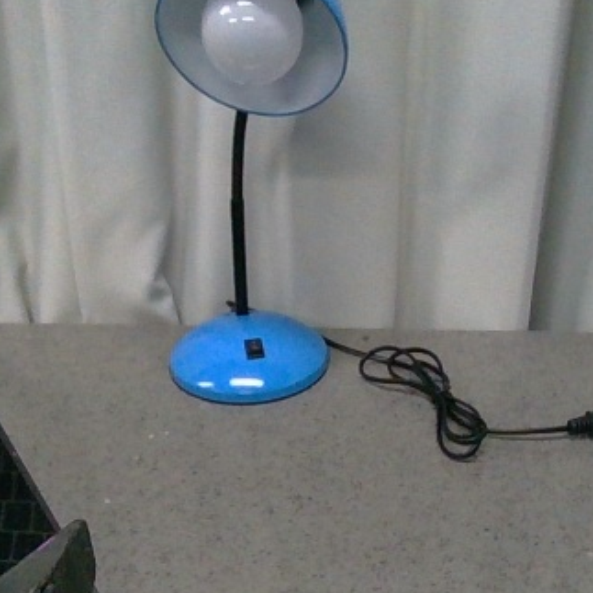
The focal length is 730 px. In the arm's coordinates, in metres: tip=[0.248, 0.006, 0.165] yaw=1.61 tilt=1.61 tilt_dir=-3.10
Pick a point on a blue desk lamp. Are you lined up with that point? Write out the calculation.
Blue desk lamp: pixel (250, 26)
Spot straight below the gripper: below the image
Gap right in the image ≈ -0.046 m
Gap up in the image ≈ 0.363 m
Image right, in the arm's axes = (cos(yaw), sin(yaw)) = (cos(1.61), sin(1.61)) = (-0.039, 0.999)
Image up, in the arm's axes = (-sin(yaw), cos(yaw)) = (-0.999, -0.039)
Move = gap right * image right + gap up * image up = -0.046 * (-0.039, 0.999) + 0.363 * (-0.999, -0.039) = (-0.361, -0.060) m
Goal = tip + move = (0.248, 0.006) + (-0.361, -0.060) = (-0.113, -0.054) m
Length of the move = sqrt((-0.361)^2 + (-0.060)^2) = 0.366 m
Lined up (within 0.02 m)? 0.366 >= 0.02, so no
